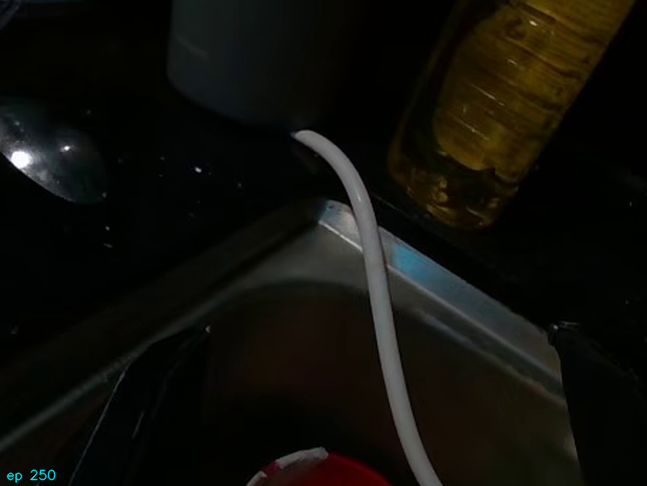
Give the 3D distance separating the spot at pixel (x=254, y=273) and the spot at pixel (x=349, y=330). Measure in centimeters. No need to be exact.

Straight-line distance, the spot at pixel (x=254, y=273) to the spot at pixel (x=349, y=330): 6 cm.

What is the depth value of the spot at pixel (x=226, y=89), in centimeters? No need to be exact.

The camera sees the spot at pixel (x=226, y=89) at a depth of 32 cm.

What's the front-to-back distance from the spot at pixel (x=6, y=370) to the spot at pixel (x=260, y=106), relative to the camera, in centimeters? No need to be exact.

The spot at pixel (x=260, y=106) is more remote from the camera than the spot at pixel (x=6, y=370) by 14 cm.

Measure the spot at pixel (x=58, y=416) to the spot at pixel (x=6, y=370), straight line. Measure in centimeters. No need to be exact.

The segment joining the spot at pixel (x=58, y=416) and the spot at pixel (x=6, y=370) has a length of 3 cm.

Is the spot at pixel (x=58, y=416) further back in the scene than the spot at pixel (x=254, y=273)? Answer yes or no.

No.

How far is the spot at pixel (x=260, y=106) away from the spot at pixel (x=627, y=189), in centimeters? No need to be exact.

The Euclidean distance from the spot at pixel (x=260, y=106) to the spot at pixel (x=627, y=189) measures 23 cm.

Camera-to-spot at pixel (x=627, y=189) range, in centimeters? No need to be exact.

The distance between the camera and the spot at pixel (x=627, y=189) comes out to 34 cm.

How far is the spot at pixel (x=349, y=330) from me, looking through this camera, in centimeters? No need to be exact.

The distance between the lens and the spot at pixel (x=349, y=330) is 31 cm.

